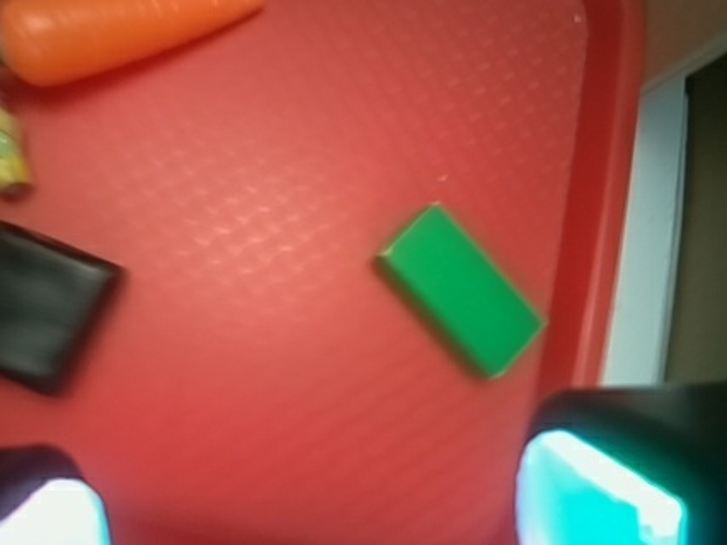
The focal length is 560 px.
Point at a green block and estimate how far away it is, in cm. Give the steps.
Pixel: (436, 264)
Edge pixels: (405, 231), (520, 354)
Apparent size = sqrt((520 - 405)^2 + (354 - 231)^2) = 168 px
Real size ≈ 6.6 cm
Depth = focal length * real size / apparent size = 560 * 6.6 / 168 = 22.0 cm
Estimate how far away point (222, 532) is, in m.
0.205
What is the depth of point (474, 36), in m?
0.246
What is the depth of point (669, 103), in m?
0.248
